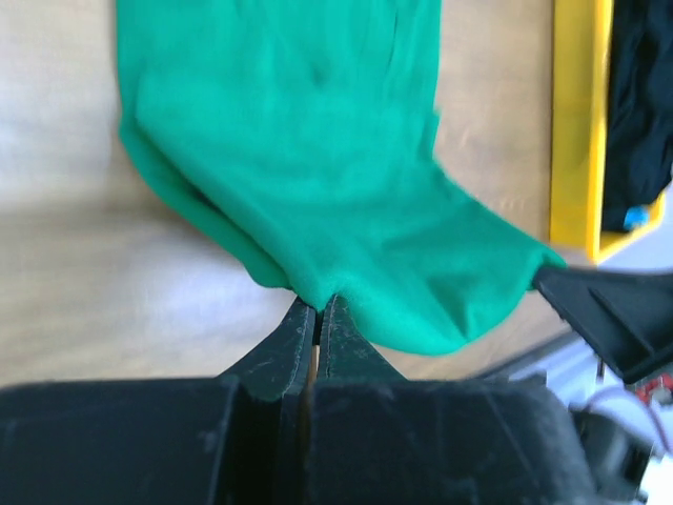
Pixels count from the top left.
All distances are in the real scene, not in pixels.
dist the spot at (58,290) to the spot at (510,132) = 45.2 cm
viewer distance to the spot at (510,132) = 46.4 cm
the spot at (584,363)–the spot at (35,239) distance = 71.8 cm
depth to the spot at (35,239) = 21.0 cm
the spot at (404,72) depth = 33.7 cm
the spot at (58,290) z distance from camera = 21.9 cm
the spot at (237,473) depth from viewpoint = 4.2 cm
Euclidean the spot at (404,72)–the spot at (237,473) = 34.9 cm
